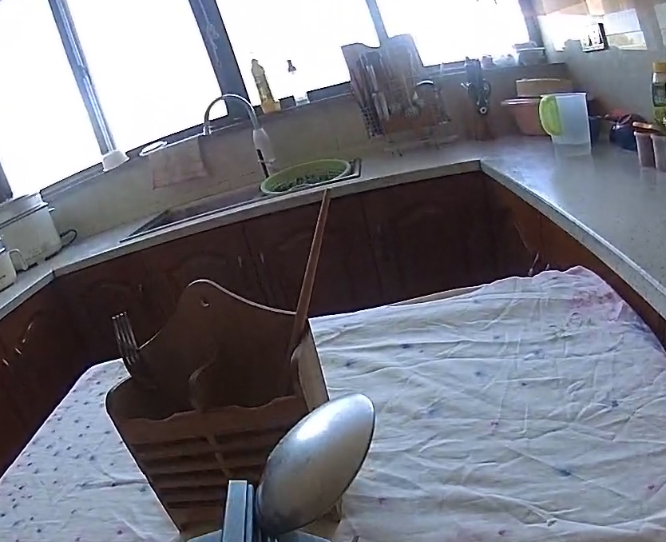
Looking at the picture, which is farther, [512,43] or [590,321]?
[512,43]

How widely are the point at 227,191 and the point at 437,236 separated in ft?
2.98

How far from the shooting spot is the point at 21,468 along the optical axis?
1.584 feet

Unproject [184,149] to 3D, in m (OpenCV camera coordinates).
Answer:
(-0.581, -0.511, 1.897)

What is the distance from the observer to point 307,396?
30.5cm

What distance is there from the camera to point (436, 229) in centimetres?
139.6

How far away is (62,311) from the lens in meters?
1.52

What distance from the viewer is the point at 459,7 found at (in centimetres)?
180.3

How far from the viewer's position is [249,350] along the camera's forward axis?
354 mm

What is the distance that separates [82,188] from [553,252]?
194.2 cm

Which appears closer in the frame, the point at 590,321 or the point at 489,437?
the point at 489,437

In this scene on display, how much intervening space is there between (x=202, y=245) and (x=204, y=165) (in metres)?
0.58

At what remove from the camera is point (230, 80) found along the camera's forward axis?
1.98m

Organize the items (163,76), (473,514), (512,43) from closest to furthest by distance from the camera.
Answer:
1. (473,514)
2. (512,43)
3. (163,76)

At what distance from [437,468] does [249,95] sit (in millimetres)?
1853

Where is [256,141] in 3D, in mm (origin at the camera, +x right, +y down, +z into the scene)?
(-264, -480, 1759)

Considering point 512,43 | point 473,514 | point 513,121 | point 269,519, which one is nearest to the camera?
point 269,519

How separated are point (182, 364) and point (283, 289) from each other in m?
1.13

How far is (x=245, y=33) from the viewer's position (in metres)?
1.92

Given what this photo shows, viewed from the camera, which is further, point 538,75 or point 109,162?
point 109,162

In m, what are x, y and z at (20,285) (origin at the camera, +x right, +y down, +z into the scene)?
(-1.088, 0.011, 1.485)

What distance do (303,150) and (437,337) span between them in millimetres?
1414

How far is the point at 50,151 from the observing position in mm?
2114
